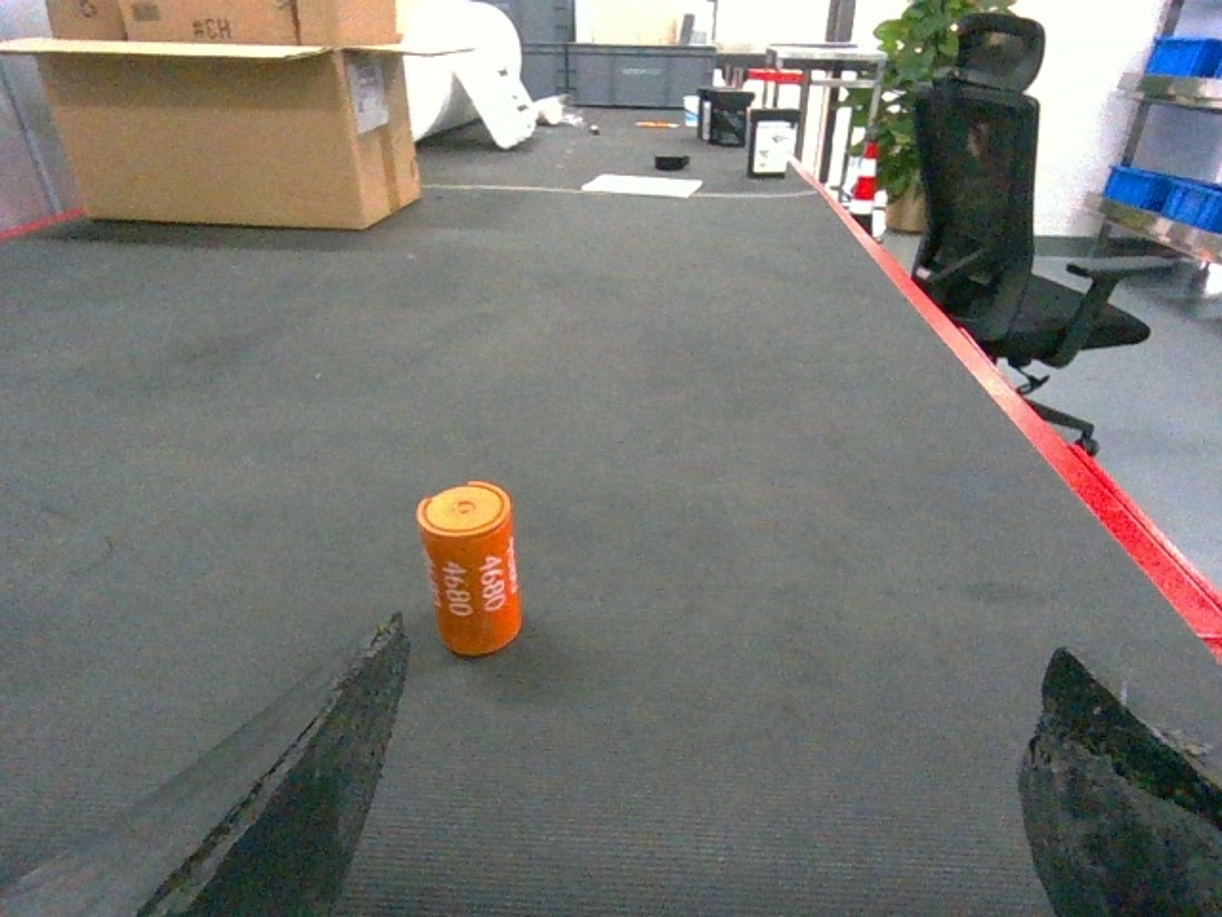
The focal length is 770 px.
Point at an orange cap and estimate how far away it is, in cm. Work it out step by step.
Location: (468, 568)
Edge pixels: (459, 486), (491, 653)
Size in pixels = √((491 − 459)² + (653 − 486)²) = 170 px
Physical size ≈ 8.9 cm
Depth = focal length × physical size / size in pixels = 770 × 8.9 / 170 = 40.3 cm
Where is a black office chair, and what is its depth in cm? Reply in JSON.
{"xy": [1005, 211], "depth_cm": 176.8}
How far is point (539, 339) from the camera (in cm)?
80.5
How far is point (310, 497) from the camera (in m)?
0.530
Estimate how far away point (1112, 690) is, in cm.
8.5
